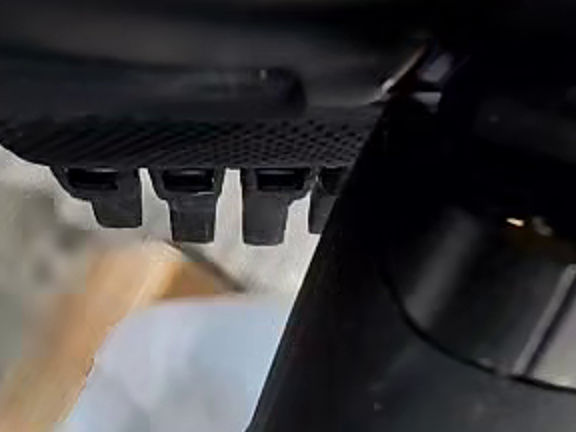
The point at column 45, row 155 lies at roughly 10 cm from the camera.
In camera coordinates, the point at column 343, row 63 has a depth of 6 cm.
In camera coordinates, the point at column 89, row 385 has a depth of 43 cm.
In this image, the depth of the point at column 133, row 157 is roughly 10 cm.
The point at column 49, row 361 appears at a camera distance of 53 cm.
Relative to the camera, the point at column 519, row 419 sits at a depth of 6 cm.
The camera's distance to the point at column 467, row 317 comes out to 6 cm.
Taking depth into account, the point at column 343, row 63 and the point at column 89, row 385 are 42 cm apart.
